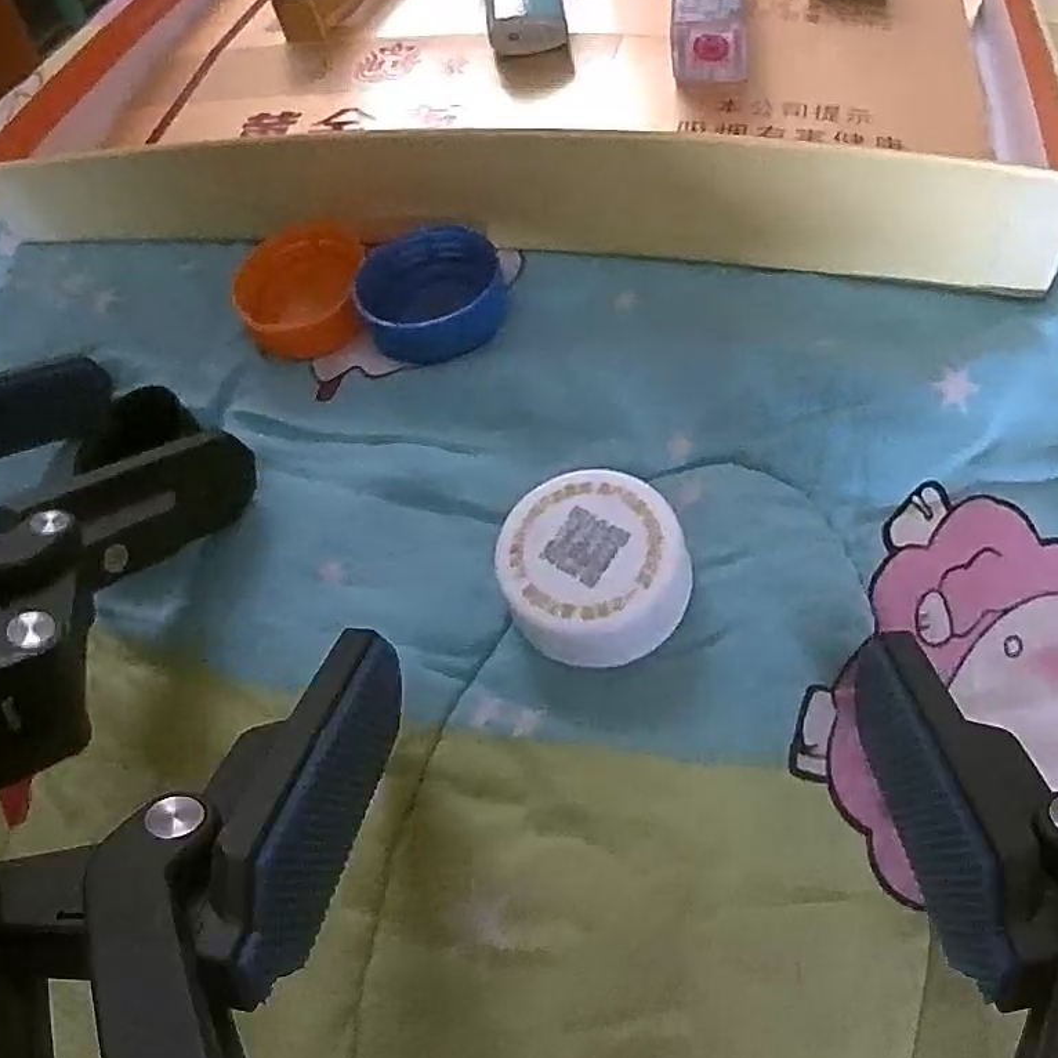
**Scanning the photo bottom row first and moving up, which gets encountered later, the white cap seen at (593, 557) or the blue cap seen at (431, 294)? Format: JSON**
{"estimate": "the blue cap"}

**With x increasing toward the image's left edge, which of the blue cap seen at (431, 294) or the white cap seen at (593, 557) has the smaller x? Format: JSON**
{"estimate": "the white cap"}

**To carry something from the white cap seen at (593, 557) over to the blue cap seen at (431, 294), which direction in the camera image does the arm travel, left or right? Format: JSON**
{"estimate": "left"}

